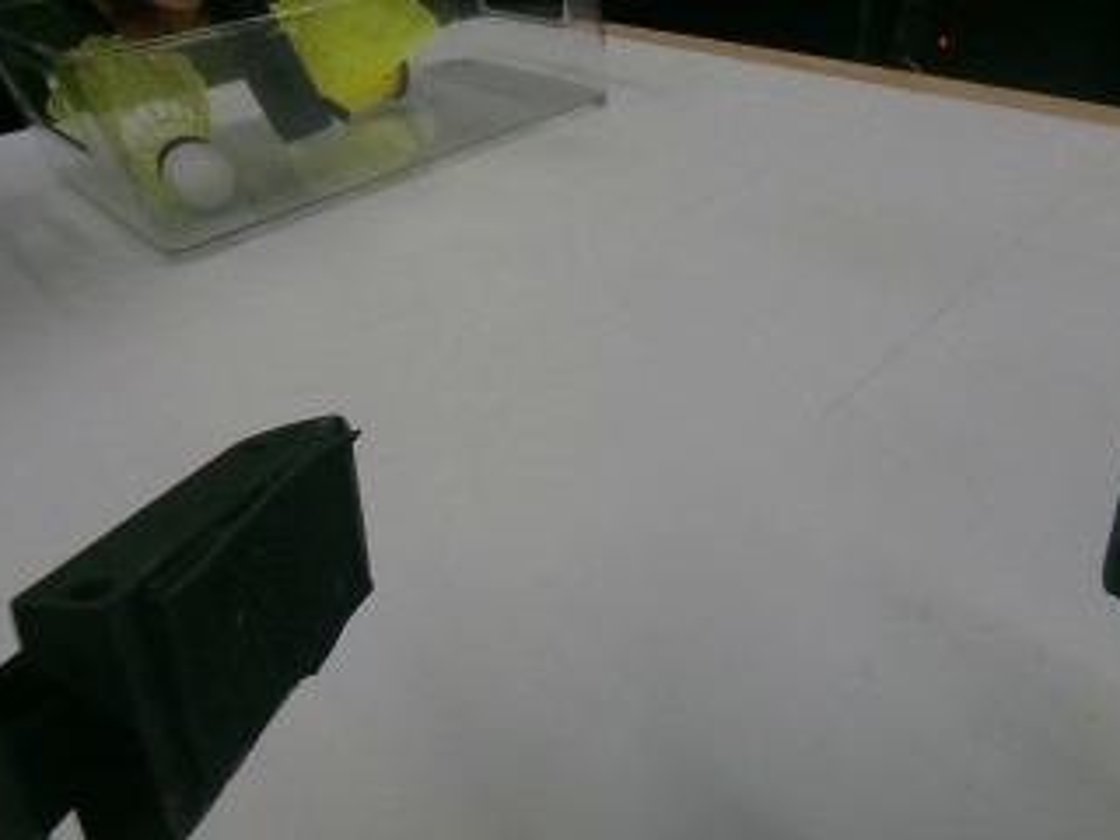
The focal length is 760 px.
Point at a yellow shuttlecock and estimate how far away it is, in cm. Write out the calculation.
Position in the image: (138, 89)
Endpoints: (122, 158), (199, 72)
Apparent size = sqrt((199 - 122)^2 + (158 - 72)^2) = 115 px
Physical size: about 4.3 cm
Distance from the camera = focal length * physical size / apparent size = 760 * 4.3 / 115 = 28.4 cm
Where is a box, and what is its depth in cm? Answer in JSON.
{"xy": [232, 120], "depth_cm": 29.6}
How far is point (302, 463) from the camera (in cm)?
7.5
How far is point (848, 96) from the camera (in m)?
0.428
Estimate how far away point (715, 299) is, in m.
0.265
